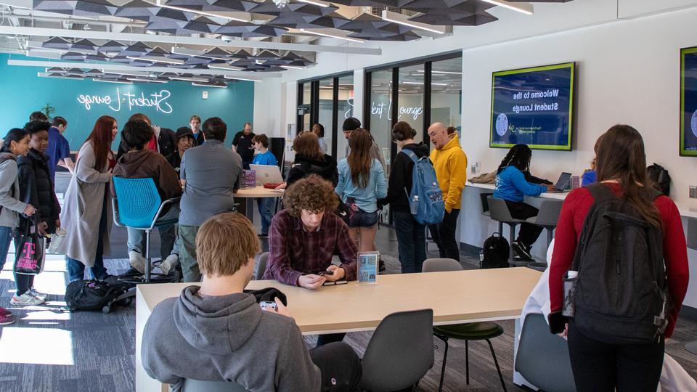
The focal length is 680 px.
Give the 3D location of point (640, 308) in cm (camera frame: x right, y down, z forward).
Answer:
(99, 38, 231)

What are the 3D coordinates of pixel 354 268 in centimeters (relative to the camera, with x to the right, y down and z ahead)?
(3, 37, 352)

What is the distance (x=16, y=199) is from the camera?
499 centimetres

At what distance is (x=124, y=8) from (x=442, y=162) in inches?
162

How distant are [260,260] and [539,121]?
191 inches

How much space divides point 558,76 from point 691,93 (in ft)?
5.55

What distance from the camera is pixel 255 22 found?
8844 mm

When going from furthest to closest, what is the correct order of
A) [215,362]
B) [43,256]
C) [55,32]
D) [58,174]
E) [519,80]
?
[58,174] > [55,32] > [519,80] > [43,256] > [215,362]

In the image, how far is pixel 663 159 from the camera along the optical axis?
626 centimetres

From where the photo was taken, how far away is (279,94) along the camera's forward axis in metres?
17.0

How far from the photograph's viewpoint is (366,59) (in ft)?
38.5

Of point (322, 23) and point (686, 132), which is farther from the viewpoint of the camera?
point (322, 23)

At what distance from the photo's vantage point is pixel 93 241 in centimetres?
567

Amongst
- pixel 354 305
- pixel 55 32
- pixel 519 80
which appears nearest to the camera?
pixel 354 305

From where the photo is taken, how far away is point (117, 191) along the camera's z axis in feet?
18.2

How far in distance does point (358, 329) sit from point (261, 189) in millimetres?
4725

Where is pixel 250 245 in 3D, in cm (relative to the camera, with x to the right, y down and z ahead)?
(-31, 16, 218)

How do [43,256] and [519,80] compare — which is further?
[519,80]

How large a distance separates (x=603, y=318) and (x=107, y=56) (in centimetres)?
1270

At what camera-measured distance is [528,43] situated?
312 inches

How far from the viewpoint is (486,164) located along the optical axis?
8.73 metres

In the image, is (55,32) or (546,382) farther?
(55,32)

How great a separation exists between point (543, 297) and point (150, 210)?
366 cm
